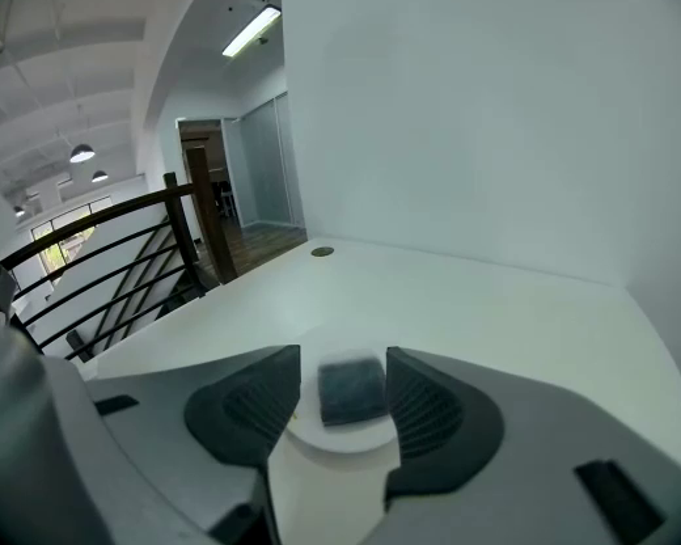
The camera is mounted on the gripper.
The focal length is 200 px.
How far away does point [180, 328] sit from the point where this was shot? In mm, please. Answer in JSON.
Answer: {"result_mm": 299}
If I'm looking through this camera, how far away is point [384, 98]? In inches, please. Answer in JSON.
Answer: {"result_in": 13.5}
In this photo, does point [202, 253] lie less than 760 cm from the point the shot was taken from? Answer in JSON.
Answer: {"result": true}
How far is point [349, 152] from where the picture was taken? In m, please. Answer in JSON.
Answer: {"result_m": 0.460}
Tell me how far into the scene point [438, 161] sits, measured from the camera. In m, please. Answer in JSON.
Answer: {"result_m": 0.354}
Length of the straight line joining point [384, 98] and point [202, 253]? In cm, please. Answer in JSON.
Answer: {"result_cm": 404.9}
